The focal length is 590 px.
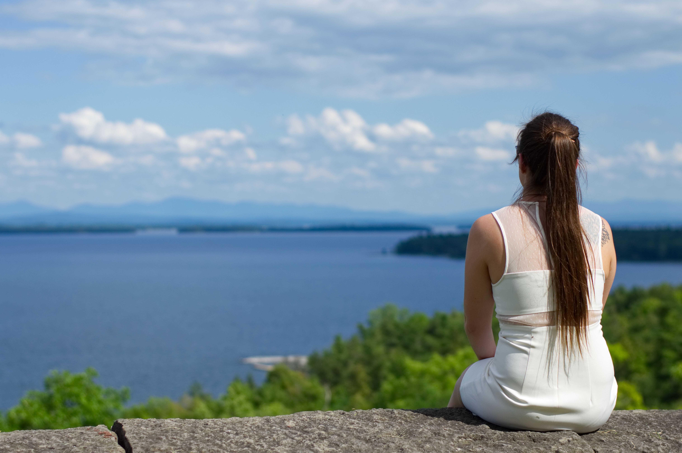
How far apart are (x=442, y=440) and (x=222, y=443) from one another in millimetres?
1033

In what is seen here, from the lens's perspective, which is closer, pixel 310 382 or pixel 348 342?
pixel 310 382

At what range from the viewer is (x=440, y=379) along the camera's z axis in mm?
36531

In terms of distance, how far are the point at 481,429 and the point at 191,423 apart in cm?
147

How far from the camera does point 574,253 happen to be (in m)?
2.76

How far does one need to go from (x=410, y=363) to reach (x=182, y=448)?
3743 centimetres

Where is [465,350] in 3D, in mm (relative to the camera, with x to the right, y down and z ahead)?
(8158, 8173, 38938)

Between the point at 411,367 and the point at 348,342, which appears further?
the point at 348,342

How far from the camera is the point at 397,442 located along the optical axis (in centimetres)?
278

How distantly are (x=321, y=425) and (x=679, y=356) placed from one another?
142 feet

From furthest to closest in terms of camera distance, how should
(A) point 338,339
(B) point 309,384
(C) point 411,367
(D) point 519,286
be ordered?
1. (A) point 338,339
2. (B) point 309,384
3. (C) point 411,367
4. (D) point 519,286

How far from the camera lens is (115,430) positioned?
296cm

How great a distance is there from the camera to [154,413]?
3534cm

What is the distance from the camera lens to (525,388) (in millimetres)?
2791

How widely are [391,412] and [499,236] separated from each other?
47.2 inches

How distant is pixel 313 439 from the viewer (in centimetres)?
282

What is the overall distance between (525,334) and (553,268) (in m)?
0.34

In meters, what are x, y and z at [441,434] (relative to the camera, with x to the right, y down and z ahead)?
(0.49, 1.02, 2.90)

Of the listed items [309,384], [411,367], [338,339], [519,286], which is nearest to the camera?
[519,286]

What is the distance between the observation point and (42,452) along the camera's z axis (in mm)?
2592

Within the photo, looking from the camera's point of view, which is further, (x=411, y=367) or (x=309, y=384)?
(x=309, y=384)

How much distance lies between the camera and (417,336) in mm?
59938

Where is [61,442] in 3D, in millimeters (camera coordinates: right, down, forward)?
(-1295, 999, 2748)
